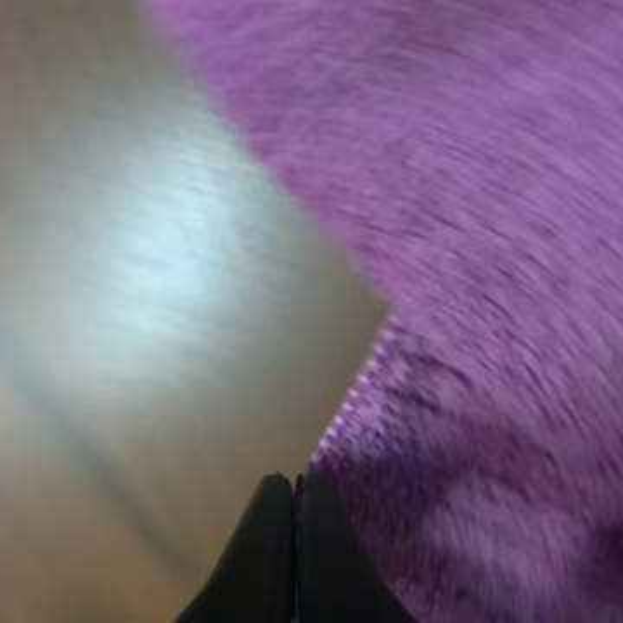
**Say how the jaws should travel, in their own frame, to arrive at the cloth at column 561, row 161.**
1.7 inches right / 2.2 inches up / 0.7 inches forward

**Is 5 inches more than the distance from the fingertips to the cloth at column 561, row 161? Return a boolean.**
True

